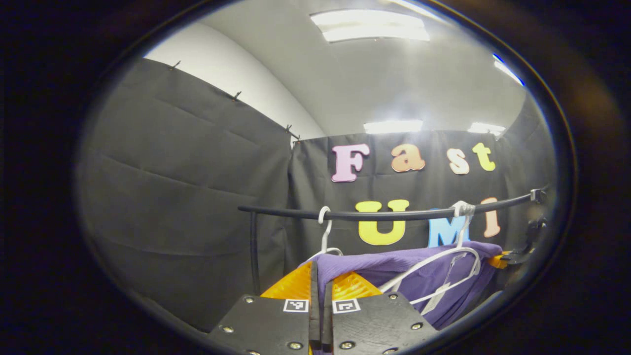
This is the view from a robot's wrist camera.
Ranking the spot at pixel 373,151 and the black rail near 384,214 by depth, the farther comes out as the spot at pixel 373,151.
Of the spot at pixel 361,208 and the spot at pixel 235,184, the shallower in depth is the spot at pixel 235,184.
From the lens, the spot at pixel 314,240 is about 88.3 centimetres away.
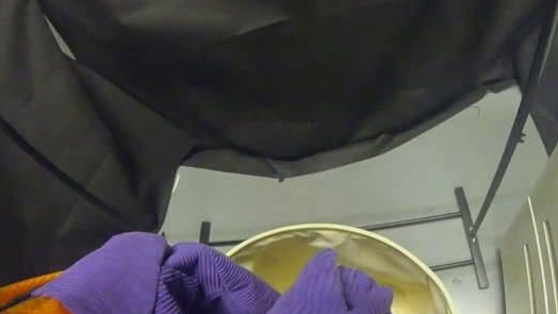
Ranking the spot at pixel 298,194 and the spot at pixel 531,199 by depth, the farther comes out as the spot at pixel 298,194.
Of the spot at pixel 304,17 and the spot at pixel 374,193, the shallower in depth is the spot at pixel 304,17.
From the lens, the spot at pixel 134,63 is about 94.8 centimetres away.
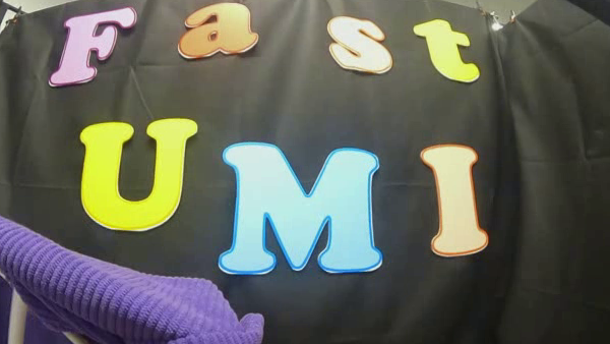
Ranking the spot at pixel 14,133 and the garment near 107,301 by depth, the farther comes out as the spot at pixel 14,133.
Of the spot at pixel 31,295 and the spot at pixel 432,161, the shallower in depth is the spot at pixel 31,295.
From the lens, the spot at pixel 308,44 is about 85.6 centimetres away.
